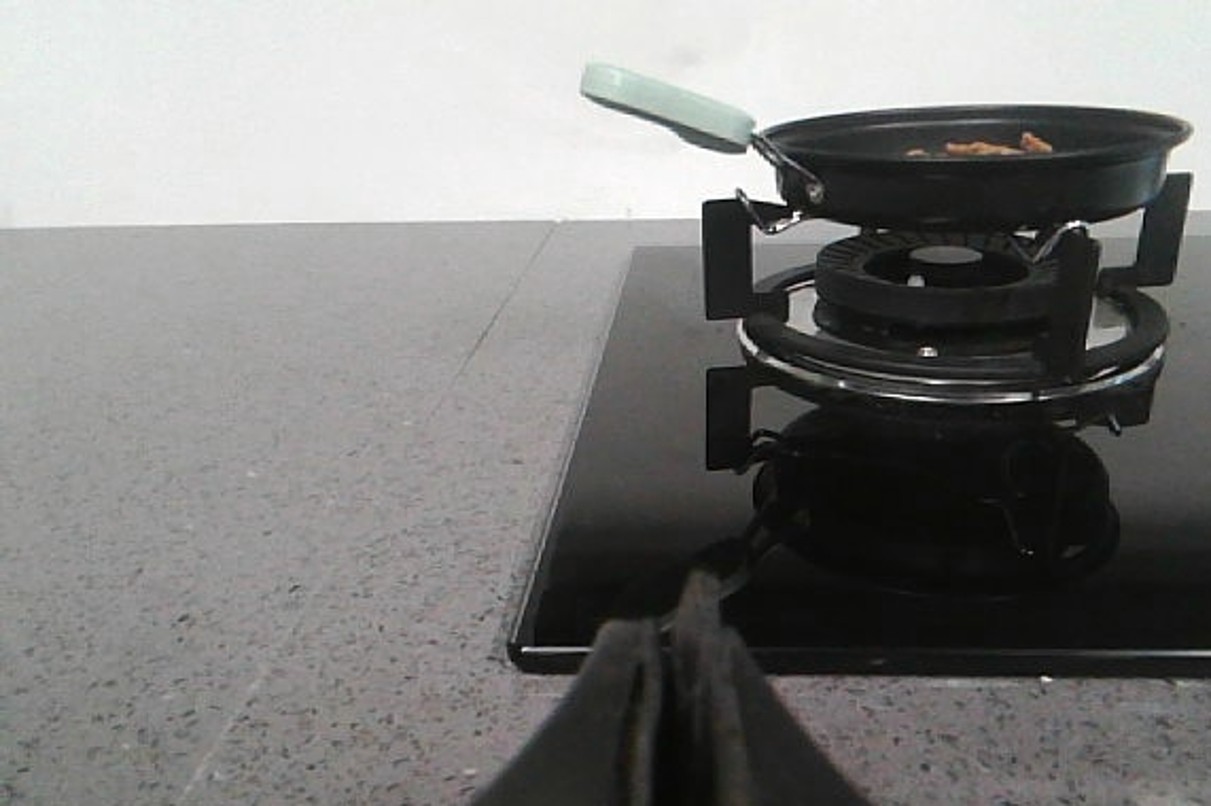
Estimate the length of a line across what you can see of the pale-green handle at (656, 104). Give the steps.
True span ≈ 6.4 cm
Edges: (581, 77), (752, 139)
Span in the image = √((752 - 581)² + (139 - 77)²) = 182 px
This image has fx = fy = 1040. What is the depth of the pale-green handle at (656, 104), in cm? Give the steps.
Distance from the camera = focal length × true span / span in the image = 1040 × 6.4 / 182 = 36.6 cm
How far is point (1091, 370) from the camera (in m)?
0.382
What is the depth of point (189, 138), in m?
0.694
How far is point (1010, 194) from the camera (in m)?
0.346
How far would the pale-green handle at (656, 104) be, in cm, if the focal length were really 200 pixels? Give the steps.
Distance from the camera = focal length × true span / span in the image = 200 × 6.4 / 182 = 7.0 cm
